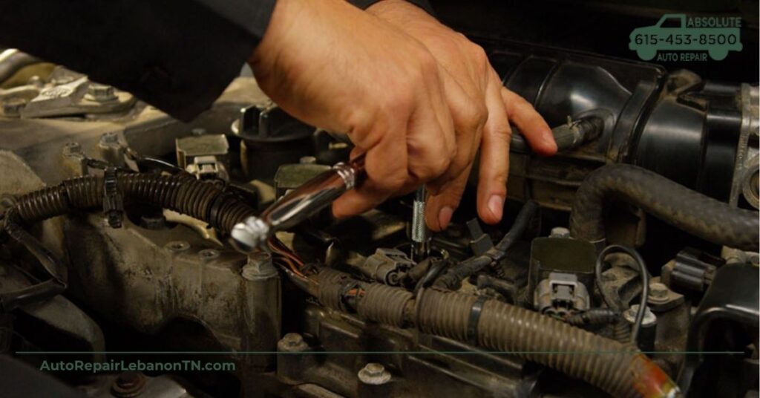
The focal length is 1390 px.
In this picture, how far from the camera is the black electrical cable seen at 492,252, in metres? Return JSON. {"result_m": 1.017}
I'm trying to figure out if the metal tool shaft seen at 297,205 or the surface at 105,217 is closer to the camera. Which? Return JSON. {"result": "metal tool shaft seen at 297,205"}
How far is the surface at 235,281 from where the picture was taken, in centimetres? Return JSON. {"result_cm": 103.8}
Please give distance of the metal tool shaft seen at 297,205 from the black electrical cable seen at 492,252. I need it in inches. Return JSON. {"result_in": 7.4}
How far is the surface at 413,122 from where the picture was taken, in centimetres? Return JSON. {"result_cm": 91.4}
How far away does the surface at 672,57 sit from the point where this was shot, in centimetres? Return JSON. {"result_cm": 120.0}
